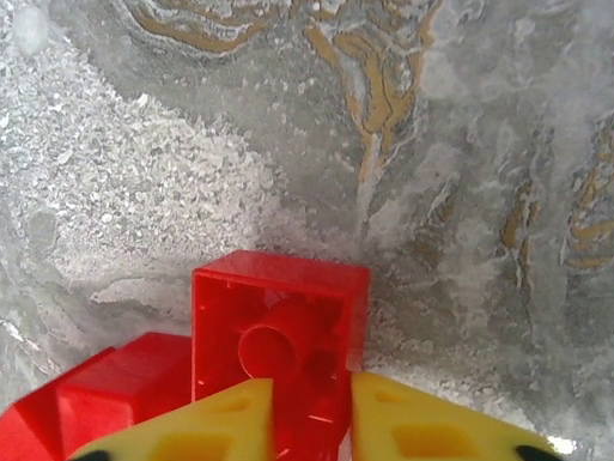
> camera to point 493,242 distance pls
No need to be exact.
About 10 centimeters
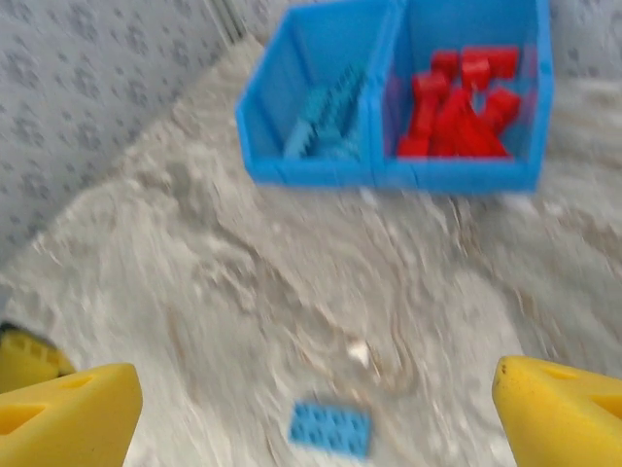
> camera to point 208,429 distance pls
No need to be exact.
About 35 centimeters
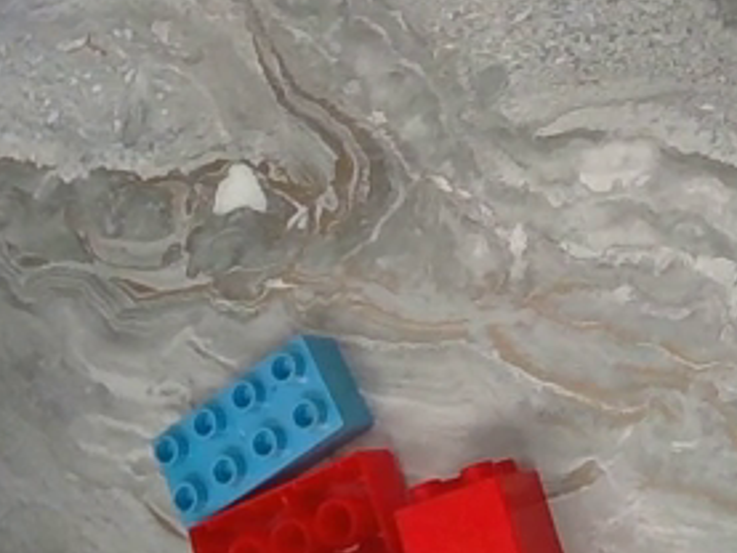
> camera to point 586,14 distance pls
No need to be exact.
About 31 centimeters
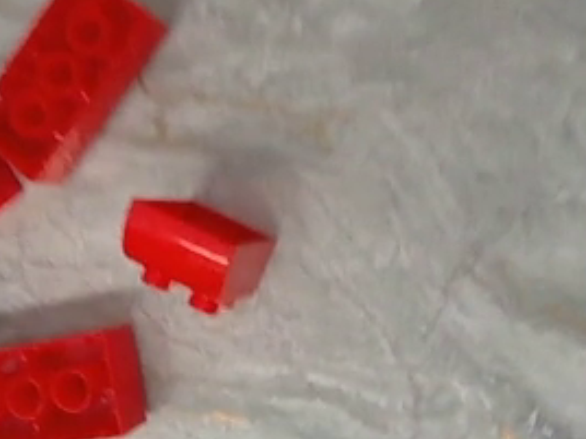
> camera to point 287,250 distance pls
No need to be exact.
About 27 centimeters
